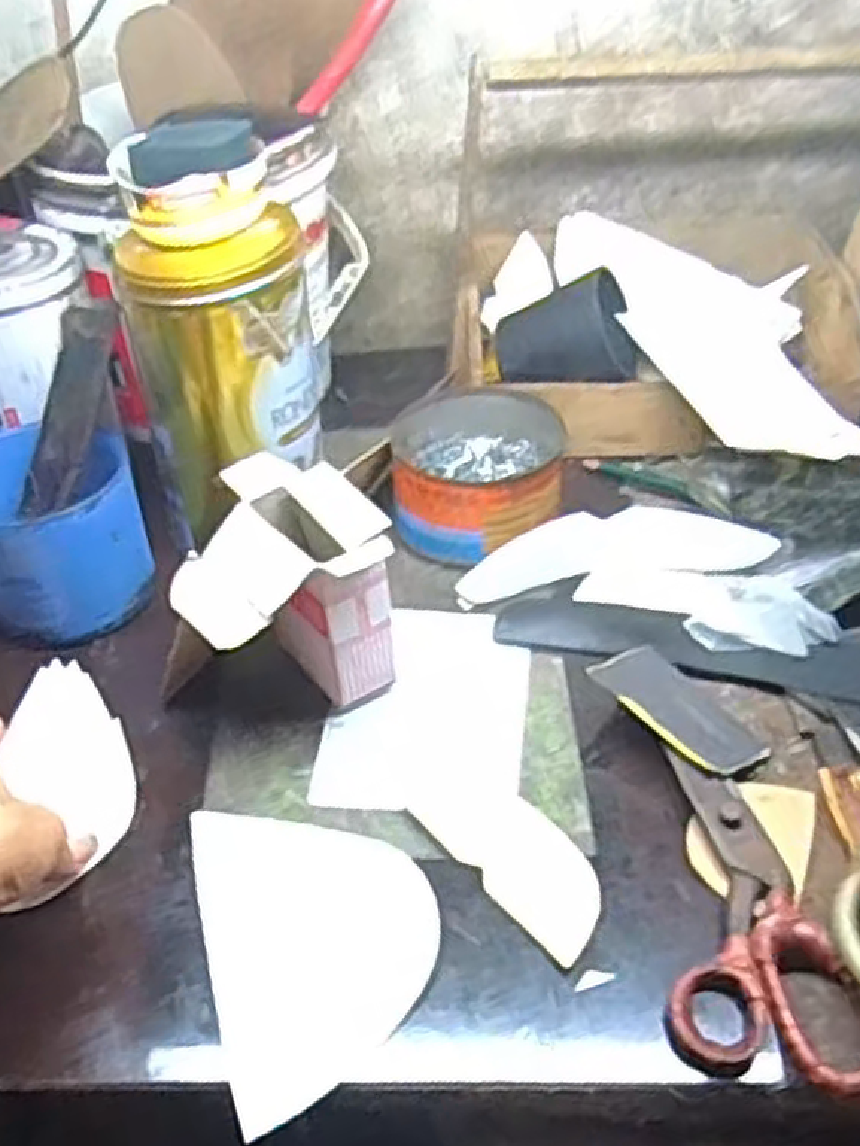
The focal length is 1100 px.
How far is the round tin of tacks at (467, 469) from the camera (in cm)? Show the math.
Edge pixels: (470, 392), (470, 569)
True size ≈ 10.6 cm
Size in pixels = 569 - 392 = 177 px
Distance from the camera = focal length × true size / size in pixels = 1100 × 10.6 / 177 = 65.9 cm
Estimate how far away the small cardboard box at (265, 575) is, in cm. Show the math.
Edge pixels: (328, 464), (330, 700)
True size ≈ 12.0 cm
Size in pixels = √((330 - 328)² + (700 - 464)²) = 236 px
Distance from the camera = focal length × true size / size in pixels = 1100 × 12.0 / 236 = 55.9 cm
